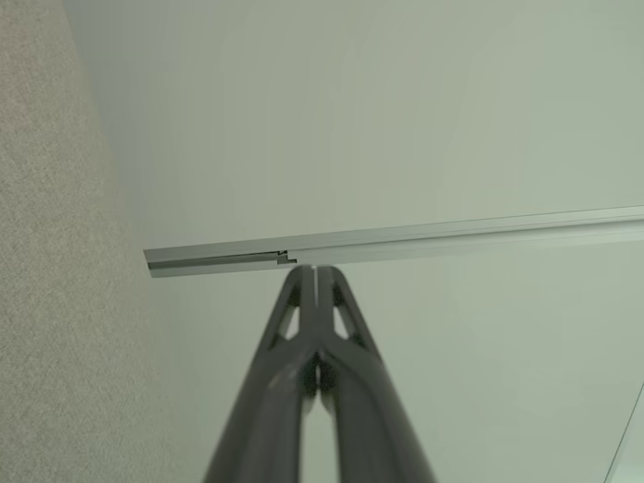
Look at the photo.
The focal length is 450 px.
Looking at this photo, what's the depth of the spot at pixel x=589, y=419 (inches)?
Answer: 37.1 inches.
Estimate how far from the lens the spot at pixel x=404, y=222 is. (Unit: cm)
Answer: 68.5 centimeters.
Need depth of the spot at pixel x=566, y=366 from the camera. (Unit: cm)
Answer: 85.7 centimeters.
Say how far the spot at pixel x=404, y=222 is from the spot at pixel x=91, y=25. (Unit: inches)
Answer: 19.3 inches.
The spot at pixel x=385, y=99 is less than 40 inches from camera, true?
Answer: Yep.
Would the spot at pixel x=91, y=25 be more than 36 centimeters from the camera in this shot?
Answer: Yep.
